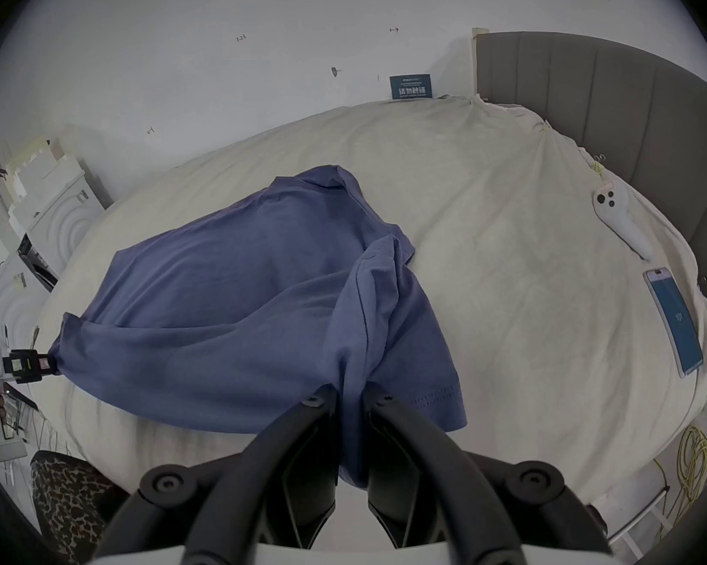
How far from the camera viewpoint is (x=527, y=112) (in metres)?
0.412

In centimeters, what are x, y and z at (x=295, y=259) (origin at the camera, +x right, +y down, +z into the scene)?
(-6.3, -2.5, 25.8)

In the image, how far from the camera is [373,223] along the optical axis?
0.262 meters

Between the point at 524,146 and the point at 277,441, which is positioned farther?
the point at 524,146

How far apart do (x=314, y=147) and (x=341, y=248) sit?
0.389m

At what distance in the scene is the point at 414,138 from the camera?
447 mm

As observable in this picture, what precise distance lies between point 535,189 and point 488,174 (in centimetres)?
7.5

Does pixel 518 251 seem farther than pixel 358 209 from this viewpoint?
No

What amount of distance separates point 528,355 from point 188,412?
29.7 centimetres

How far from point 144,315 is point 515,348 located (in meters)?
0.413

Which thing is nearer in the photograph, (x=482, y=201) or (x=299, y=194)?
(x=482, y=201)

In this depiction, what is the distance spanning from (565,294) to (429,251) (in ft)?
0.503

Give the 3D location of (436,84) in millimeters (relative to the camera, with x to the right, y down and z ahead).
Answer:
(357, -853, 779)

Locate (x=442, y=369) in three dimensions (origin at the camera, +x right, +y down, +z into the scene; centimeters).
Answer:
(5.8, 5.7, 14.6)

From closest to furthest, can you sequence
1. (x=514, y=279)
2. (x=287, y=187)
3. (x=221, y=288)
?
1. (x=514, y=279)
2. (x=221, y=288)
3. (x=287, y=187)

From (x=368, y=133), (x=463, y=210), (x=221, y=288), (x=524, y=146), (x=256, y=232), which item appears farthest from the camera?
(x=368, y=133)

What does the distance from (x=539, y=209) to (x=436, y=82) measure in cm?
93.2

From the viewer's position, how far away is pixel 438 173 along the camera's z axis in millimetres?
339

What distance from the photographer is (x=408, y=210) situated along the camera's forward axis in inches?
11.73

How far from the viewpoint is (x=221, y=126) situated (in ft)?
2.864

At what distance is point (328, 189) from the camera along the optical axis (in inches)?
12.48

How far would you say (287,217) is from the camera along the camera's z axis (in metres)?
0.299

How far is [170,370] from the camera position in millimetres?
185
